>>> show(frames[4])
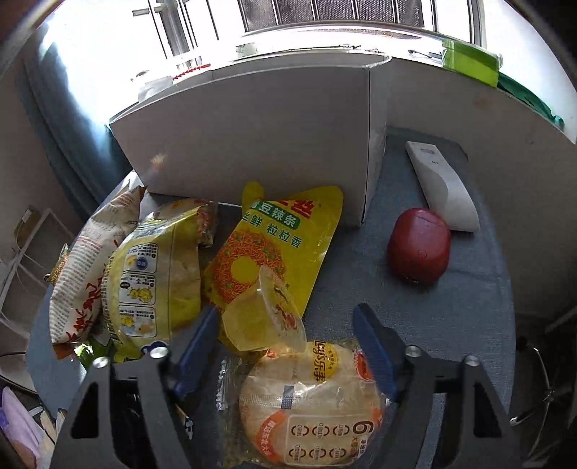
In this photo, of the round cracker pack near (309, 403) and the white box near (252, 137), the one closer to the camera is the round cracker pack.
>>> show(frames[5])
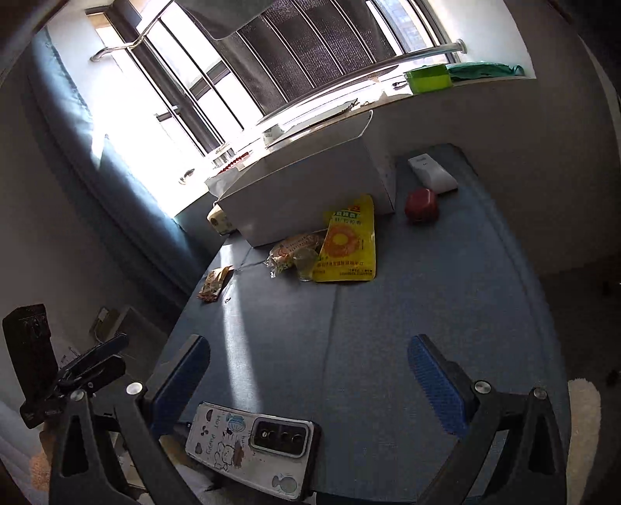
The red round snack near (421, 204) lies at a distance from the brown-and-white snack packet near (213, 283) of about 37 centimetres.
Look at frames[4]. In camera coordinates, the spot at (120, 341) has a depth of 11 centimetres.
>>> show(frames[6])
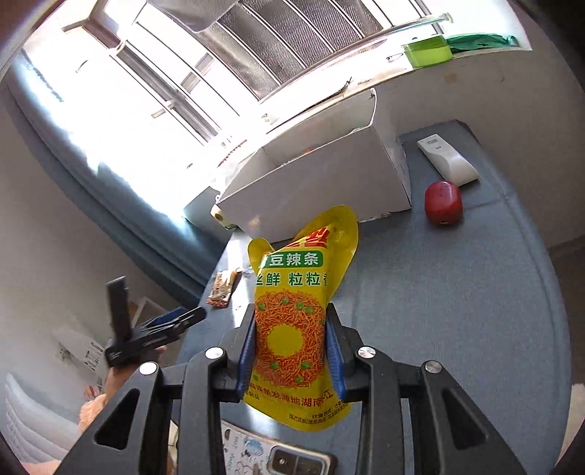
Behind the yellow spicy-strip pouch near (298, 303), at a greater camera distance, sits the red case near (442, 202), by 9 centimetres.
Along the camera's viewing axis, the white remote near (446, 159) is 22 centimetres out.
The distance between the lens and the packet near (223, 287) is 40 centimetres.
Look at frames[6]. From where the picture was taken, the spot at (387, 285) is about 22 centimetres away.
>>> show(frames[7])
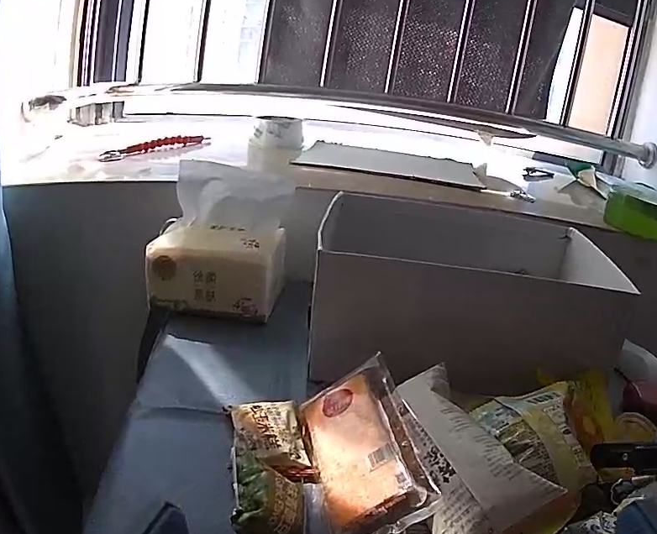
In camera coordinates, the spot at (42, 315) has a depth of 64 centimetres.
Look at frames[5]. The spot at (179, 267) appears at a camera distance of 75 centimetres.
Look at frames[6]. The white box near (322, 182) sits 26 centimetres from the camera.
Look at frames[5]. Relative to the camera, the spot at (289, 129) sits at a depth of 74 centimetres.
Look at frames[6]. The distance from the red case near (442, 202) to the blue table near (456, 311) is 12 centimetres.
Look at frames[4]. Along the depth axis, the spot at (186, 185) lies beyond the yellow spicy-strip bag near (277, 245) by 8 centimetres.
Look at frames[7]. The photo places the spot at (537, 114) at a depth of 103 centimetres.
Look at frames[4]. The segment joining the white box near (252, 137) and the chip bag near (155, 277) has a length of 11 centimetres.
